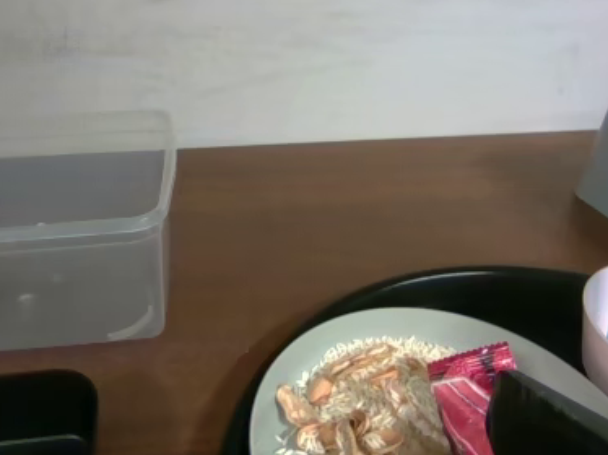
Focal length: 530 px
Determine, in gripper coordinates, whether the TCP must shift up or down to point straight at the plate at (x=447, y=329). down
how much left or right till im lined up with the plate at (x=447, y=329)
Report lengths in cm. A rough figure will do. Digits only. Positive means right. +13
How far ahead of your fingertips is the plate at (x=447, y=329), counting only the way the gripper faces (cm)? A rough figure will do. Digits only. 19
